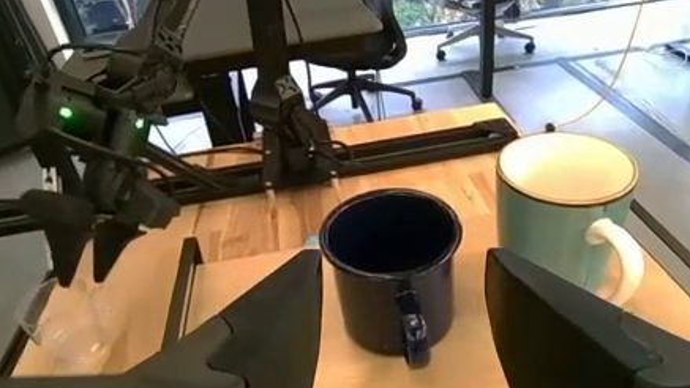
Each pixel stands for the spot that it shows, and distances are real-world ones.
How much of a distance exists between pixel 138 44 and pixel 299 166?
35.0cm

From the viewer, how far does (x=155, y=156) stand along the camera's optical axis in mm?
803

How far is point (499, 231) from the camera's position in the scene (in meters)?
0.392

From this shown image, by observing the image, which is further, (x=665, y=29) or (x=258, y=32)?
(x=665, y=29)

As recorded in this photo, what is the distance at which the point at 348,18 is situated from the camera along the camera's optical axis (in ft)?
3.929

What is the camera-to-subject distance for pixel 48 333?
25.46 inches

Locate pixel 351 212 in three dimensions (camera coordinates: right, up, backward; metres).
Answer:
(0.005, -0.014, -0.403)

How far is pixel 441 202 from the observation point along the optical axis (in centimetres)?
38.5

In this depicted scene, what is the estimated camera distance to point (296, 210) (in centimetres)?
80.9

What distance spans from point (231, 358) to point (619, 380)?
4.6 cm

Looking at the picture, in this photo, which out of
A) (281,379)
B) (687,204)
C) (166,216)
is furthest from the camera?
(687,204)

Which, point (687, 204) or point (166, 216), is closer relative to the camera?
point (166, 216)

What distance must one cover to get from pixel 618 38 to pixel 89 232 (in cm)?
408.2

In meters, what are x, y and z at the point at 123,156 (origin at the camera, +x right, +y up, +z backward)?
(-0.228, 0.039, -0.533)

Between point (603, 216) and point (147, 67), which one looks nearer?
point (603, 216)

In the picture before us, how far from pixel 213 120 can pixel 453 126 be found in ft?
1.766

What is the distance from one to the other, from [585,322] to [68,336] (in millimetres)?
698

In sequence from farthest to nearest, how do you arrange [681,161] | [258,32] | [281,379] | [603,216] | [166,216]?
1. [681,161]
2. [258,32]
3. [166,216]
4. [603,216]
5. [281,379]

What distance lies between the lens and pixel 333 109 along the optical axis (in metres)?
3.165

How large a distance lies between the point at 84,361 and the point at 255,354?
0.643 meters

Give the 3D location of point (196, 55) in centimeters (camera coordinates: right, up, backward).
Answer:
(-31.6, 29.5, -109.2)

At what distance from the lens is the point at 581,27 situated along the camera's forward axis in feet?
12.925

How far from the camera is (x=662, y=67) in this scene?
3271 millimetres
